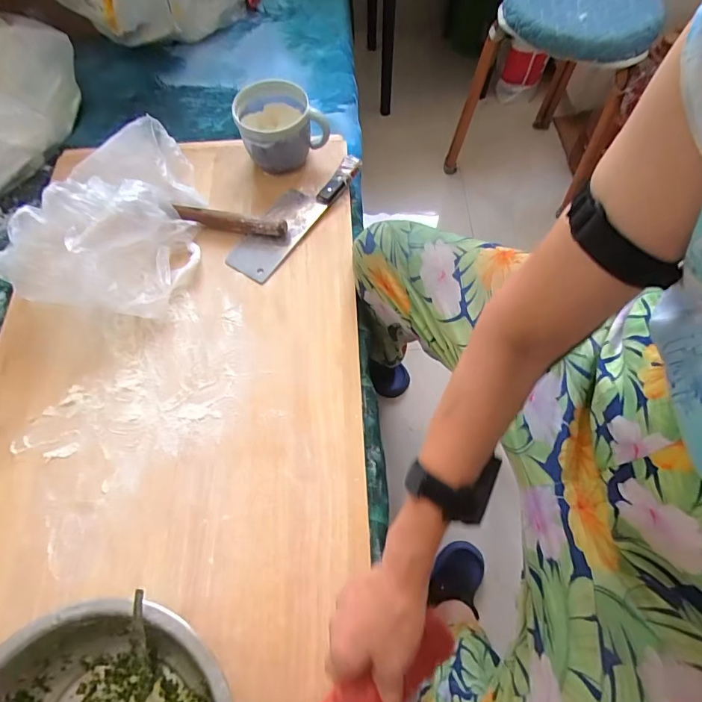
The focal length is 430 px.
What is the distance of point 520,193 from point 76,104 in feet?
3.909

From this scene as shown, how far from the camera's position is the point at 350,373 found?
57.7cm

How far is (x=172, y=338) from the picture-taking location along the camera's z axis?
1.992 feet

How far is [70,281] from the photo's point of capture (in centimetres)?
55.7

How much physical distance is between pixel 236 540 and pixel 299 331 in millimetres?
277

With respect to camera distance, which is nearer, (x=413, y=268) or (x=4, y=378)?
(x=413, y=268)

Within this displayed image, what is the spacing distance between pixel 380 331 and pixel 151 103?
2.191 feet

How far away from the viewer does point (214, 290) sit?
2.089 ft

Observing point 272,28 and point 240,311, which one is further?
point 272,28

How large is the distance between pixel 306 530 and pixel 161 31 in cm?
91.2

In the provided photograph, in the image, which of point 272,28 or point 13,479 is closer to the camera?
point 13,479

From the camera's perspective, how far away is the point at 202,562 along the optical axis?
1.612 ft

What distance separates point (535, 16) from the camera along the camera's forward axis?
84.9cm

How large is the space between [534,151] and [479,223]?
25.7 centimetres

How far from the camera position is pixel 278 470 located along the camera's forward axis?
52.8 centimetres

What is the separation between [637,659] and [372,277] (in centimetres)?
45.7

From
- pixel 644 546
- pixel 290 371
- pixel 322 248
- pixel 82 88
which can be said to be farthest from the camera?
pixel 82 88

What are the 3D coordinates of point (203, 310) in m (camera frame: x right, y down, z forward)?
(-0.213, -0.059, 0.623)

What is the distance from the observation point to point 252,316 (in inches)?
24.51

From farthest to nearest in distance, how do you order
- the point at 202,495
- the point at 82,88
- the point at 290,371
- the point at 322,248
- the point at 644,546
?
1. the point at 82,88
2. the point at 322,248
3. the point at 290,371
4. the point at 202,495
5. the point at 644,546

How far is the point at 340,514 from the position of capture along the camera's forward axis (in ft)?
1.666

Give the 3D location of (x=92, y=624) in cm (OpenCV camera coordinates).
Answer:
(-25.7, 27.2, 42.7)

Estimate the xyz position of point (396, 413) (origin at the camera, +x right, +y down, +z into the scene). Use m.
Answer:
(0.109, 0.147, 1.018)
